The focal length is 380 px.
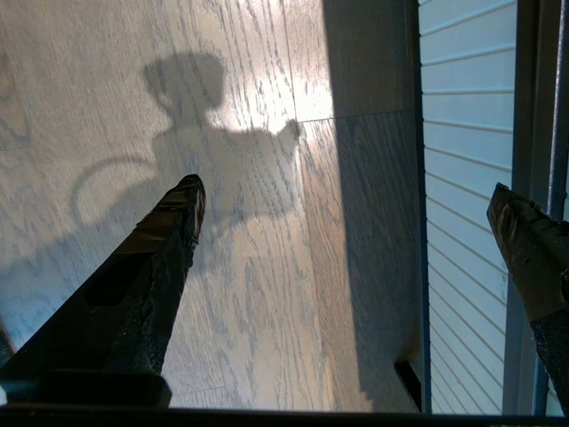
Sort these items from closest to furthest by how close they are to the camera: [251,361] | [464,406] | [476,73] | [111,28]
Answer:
[476,73], [464,406], [111,28], [251,361]

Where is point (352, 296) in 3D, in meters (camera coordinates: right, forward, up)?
(0.087, 0.487, -0.107)

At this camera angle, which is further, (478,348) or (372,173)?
(372,173)

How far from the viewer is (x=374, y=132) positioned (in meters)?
0.438

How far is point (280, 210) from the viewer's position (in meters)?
0.451

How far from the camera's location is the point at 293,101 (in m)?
0.422

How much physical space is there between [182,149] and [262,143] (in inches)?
3.43

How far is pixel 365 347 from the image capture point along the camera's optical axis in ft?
1.660

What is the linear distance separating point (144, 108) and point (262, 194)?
0.153m

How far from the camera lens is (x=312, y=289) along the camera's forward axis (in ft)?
1.573

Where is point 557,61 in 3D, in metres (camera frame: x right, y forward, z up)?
(0.109, 0.145, 0.061)

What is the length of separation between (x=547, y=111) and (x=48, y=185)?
0.431 meters

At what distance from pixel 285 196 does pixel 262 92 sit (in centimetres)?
11.7

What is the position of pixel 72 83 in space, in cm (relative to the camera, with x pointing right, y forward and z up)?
(-20.8, 39.1, 12.7)

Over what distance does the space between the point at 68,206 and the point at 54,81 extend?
12.4 centimetres

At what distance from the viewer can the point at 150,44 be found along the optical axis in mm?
395

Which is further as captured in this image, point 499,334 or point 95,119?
point 95,119

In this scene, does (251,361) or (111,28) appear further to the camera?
(251,361)

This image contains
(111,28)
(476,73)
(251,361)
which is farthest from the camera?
(251,361)

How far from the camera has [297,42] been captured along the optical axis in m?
0.407

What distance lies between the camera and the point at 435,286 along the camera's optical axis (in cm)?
33.7

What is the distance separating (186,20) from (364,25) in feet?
0.606

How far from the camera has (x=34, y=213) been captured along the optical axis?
1.338ft
